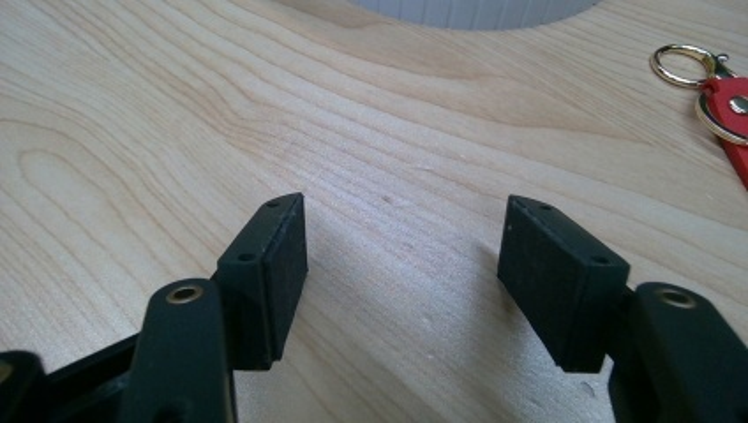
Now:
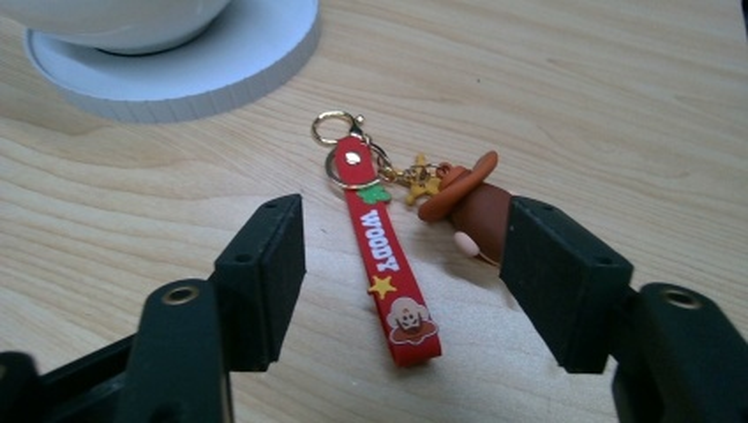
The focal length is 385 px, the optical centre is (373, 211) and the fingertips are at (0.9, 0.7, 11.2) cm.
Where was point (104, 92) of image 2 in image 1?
out of view
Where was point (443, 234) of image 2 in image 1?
out of view
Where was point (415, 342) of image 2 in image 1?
out of view
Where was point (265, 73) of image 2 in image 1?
out of view
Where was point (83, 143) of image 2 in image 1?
[361, 38]
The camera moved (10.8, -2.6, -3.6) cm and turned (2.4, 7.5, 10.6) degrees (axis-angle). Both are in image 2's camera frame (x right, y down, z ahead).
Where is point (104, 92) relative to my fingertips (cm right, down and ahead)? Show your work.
Same point in image 1: out of view, so can't triangulate
Estimated depth ≈ 19.2 cm
Right of the camera = (x − centre x) × depth ÷ focal length = (104 − 373) × 19.2 ÷ 385 = -13.4 cm
Down from the camera = (y − centre y) × depth ÷ focal length = (92 − 211) × 19.2 ÷ 385 = -5.9 cm
Offset = (right, down, depth) − fingertips = (-13.4, -5.9, 19.2) − (0.9, 0.7, 11.2) = (-14.3, -6.6, 8.0) cm
If I closed now, would that point be between the fingertips? no
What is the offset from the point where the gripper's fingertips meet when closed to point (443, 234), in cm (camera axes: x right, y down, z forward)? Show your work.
Same point in image 1: out of view, so can't triangulate
Estimated depth ≈ 17.0 cm
Right of the camera = (x − centre x) × depth ÷ focal length = (443 − 373) × 17.0 ÷ 385 = 3.1 cm
Down from the camera = (y − centre y) × depth ÷ focal length = (234 − 211) × 17.0 ÷ 385 = 1.0 cm
Offset = (right, down, depth) − fingertips = (3.1, 1.0, 17.0) − (0.9, 0.7, 11.2) = (2.2, 0.3, 5.8) cm
If I closed now, would that point be between the fingertips? no
